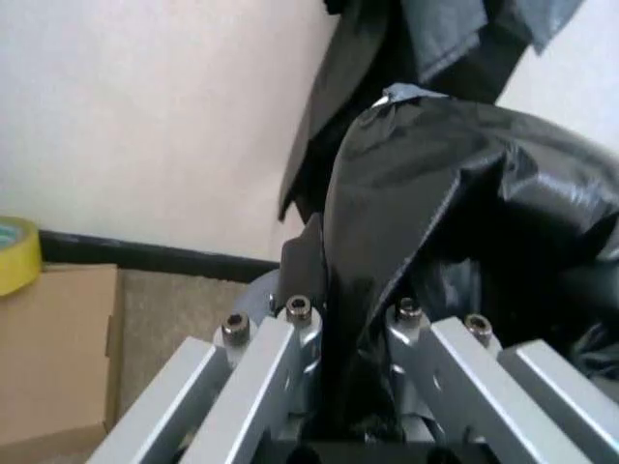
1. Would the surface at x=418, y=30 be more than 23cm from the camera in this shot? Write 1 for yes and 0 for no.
1
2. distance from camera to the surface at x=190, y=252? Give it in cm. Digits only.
55.2
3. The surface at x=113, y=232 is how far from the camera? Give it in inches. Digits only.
19.9
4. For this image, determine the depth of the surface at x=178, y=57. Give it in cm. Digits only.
36.7
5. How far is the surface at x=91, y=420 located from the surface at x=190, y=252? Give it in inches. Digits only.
9.2
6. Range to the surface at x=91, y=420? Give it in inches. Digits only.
15.1
